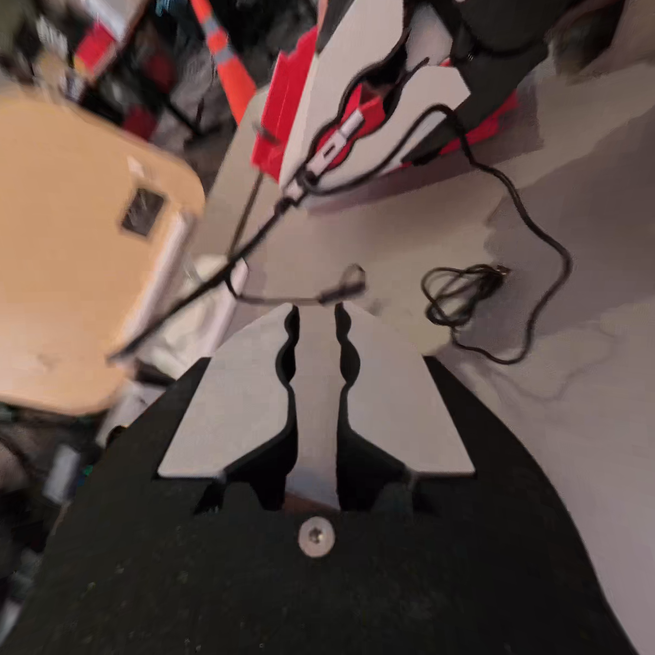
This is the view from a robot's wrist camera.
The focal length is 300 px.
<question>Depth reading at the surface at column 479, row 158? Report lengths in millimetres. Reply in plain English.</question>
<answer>From the look of it, the surface at column 479, row 158 is 328mm from the camera.</answer>
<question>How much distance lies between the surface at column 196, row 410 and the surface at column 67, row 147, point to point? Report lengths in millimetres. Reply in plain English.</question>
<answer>Measured in 3D, the distance from the surface at column 196, row 410 to the surface at column 67, row 147 is 454mm.</answer>
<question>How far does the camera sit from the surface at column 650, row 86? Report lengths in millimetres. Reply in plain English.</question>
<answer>The surface at column 650, row 86 is at a depth of 261mm.</answer>
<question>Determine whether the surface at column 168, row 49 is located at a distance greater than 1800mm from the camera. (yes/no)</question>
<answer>Yes</answer>
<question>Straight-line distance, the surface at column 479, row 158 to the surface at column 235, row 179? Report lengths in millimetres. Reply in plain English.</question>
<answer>The distance of the surface at column 479, row 158 from the surface at column 235, row 179 is about 485mm.</answer>
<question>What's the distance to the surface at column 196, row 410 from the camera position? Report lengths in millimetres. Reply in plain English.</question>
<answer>The surface at column 196, row 410 has a depth from the camera of 75mm.</answer>
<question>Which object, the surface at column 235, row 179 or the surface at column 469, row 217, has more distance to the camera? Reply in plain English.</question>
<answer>For the surface at column 235, row 179 versus the surface at column 469, row 217, the deeper object is the surface at column 235, row 179.</answer>
